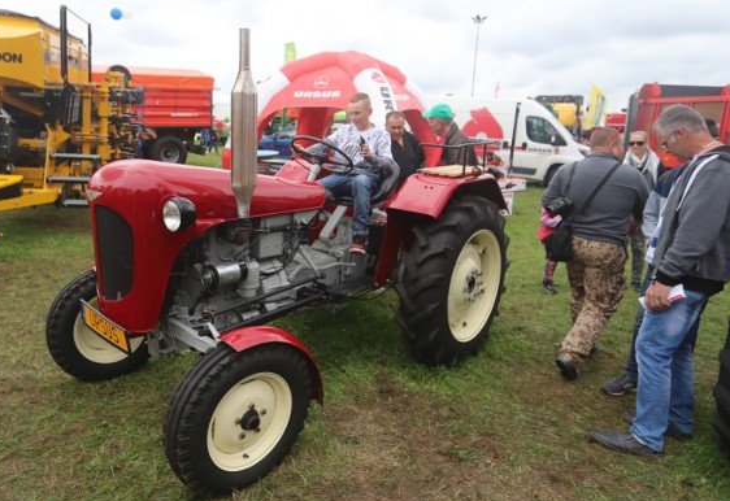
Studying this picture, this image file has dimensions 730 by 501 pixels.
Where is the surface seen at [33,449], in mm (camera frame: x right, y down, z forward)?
(-1502, 902, 2432)

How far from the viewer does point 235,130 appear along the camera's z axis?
199 cm

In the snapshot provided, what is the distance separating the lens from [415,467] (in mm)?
2474

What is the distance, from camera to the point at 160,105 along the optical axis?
1299 centimetres

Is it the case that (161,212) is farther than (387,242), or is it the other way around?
(387,242)

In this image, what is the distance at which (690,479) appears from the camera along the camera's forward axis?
2.47m

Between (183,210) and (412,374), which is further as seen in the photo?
(412,374)

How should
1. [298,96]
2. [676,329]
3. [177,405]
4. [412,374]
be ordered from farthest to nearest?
[298,96]
[412,374]
[676,329]
[177,405]

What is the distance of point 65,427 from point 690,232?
2968 mm

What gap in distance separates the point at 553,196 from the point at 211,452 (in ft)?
8.36

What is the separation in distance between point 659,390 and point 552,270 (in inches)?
103

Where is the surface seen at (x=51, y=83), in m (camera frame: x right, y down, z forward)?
(-3.72, -1.98, 6.32)

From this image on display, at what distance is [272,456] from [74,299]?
136 cm

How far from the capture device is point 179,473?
205 centimetres

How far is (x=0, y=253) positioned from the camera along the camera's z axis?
548cm

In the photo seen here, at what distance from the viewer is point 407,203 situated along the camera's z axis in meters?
3.24

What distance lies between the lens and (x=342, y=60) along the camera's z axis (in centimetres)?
816

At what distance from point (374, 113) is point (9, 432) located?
18.4ft

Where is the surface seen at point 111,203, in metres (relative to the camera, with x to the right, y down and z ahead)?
(-1.07, -0.20, 2.27)

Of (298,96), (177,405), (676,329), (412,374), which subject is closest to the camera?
(177,405)

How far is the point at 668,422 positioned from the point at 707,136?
4.63 ft

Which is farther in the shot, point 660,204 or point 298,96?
point 298,96

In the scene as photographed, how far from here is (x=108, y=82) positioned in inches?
289
